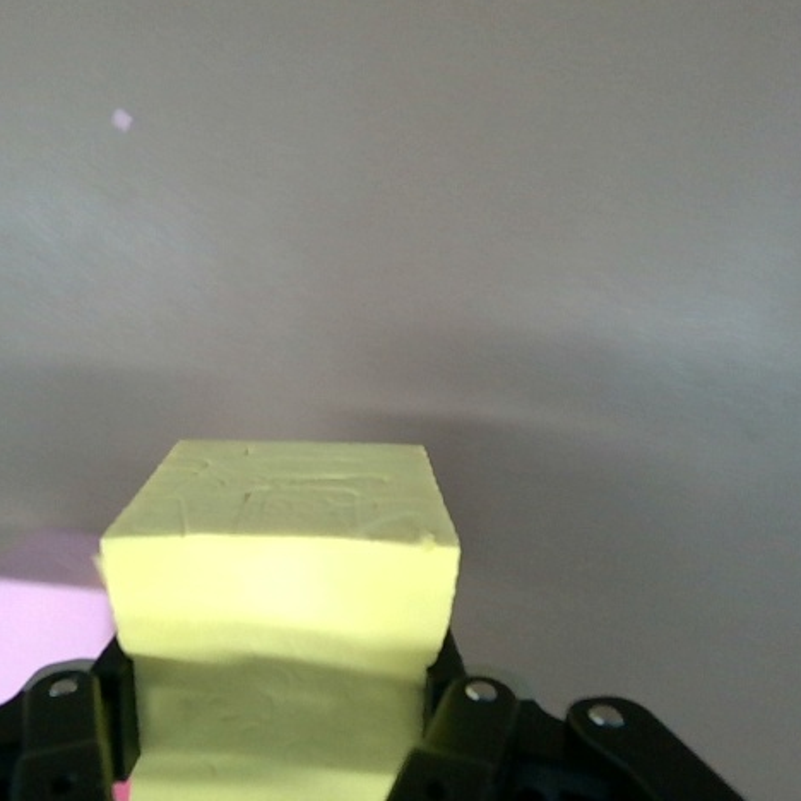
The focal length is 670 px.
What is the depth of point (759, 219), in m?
0.307
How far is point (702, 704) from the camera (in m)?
0.340
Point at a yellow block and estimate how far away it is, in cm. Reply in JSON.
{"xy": [279, 574], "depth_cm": 11.8}
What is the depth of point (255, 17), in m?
0.296
